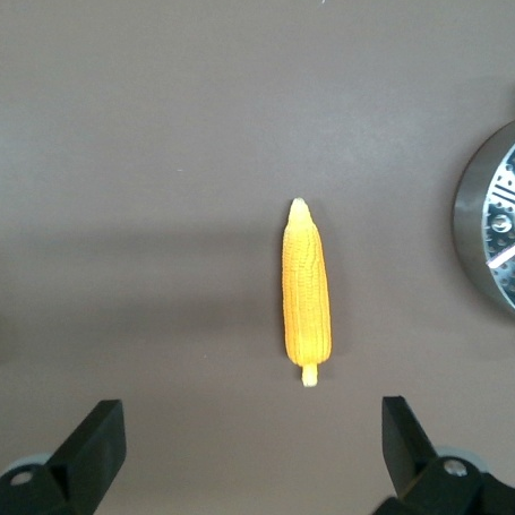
**Are my fingertips within 20 centimeters of the corn? True or false?**
false

